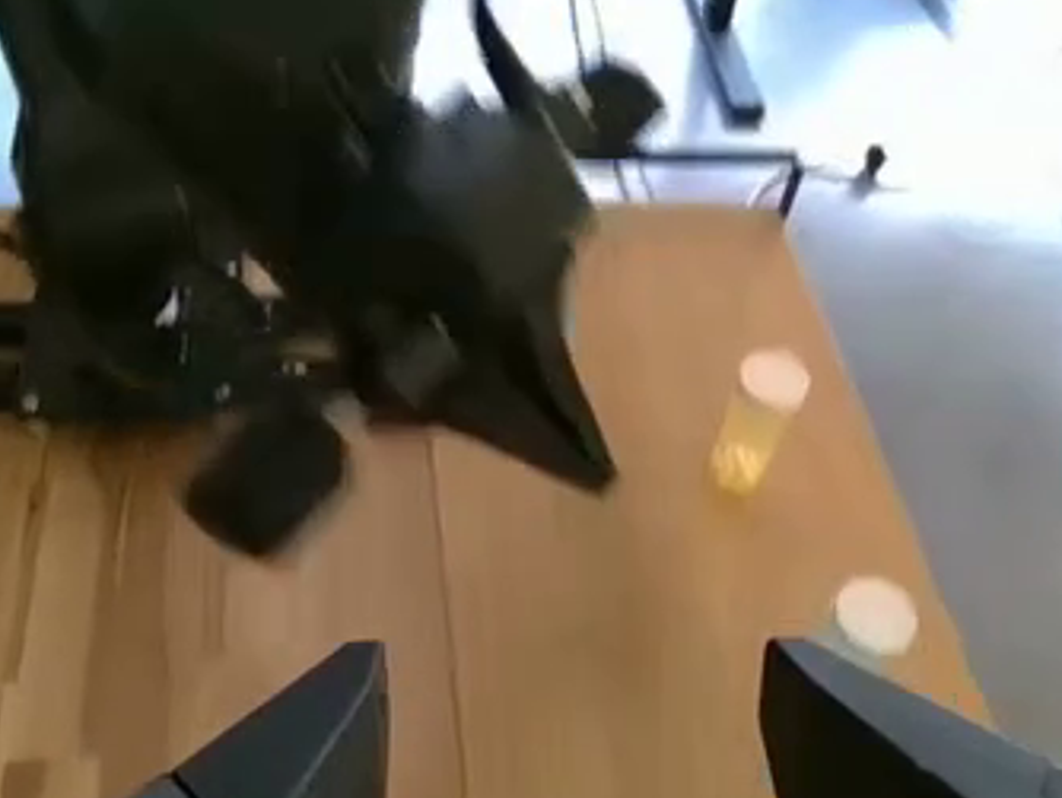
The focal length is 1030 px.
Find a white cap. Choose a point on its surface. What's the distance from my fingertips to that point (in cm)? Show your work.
Where the fingertips would meet: at (595, 678), depth: about 10.9 cm
White cap: at (872, 602), depth: about 33.3 cm
Forward = object depth - fingertip depth = 33.3 - 10.9 = 22.4 cm
Right of the fingertips: about 11.2 cm
Down from the fingertips: about 1.4 cm
Distance = sqrt(forward^2 + right^2 + down^2) = sqrt(22.4^2 + 11.2^2 + 1.4^2) = 25.1 cm
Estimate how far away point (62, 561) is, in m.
0.552
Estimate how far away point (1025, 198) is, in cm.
223.7
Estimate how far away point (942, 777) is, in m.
0.073
